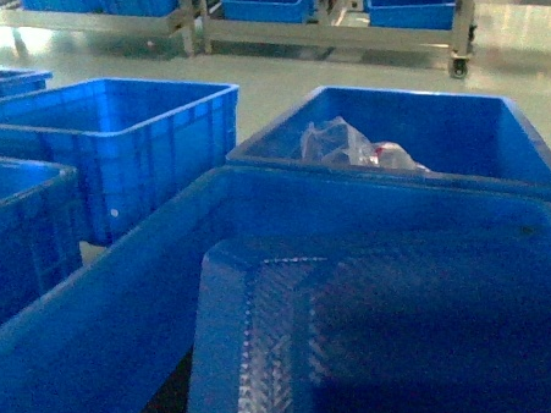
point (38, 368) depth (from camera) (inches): 11
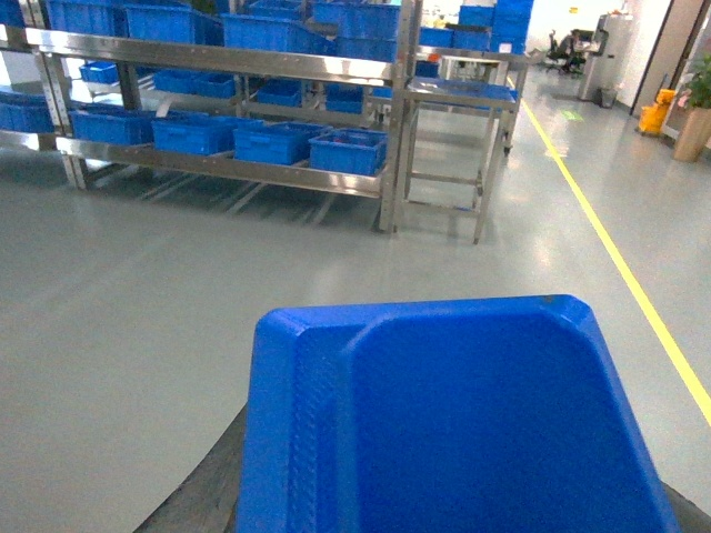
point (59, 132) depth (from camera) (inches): 101
